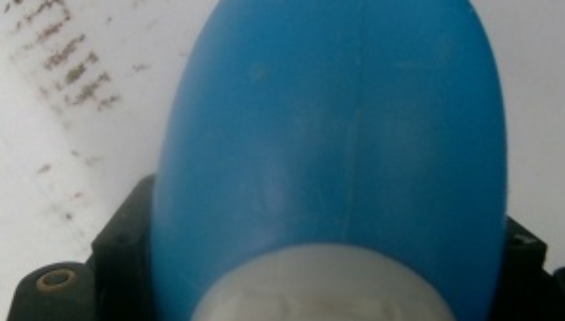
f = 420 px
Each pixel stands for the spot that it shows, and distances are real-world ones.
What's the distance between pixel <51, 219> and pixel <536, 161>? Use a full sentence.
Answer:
The distance from pixel <51, 219> to pixel <536, 161> is 274 mm.
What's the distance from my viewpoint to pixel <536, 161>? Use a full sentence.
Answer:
Relative to the camera, pixel <536, 161> sits at a depth of 221 mm.
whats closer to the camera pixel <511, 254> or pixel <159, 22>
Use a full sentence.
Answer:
Of pixel <511, 254> and pixel <159, 22>, the shallower in depth is pixel <511, 254>.
